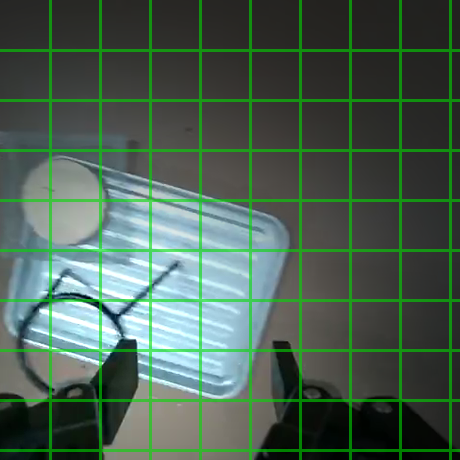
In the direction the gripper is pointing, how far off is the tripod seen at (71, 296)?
Around 22.2 centimetres to go.

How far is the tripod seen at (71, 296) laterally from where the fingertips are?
Probably 15.5 centimetres left.

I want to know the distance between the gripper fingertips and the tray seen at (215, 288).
The tray seen at (215, 288) is 22.4 centimetres away.

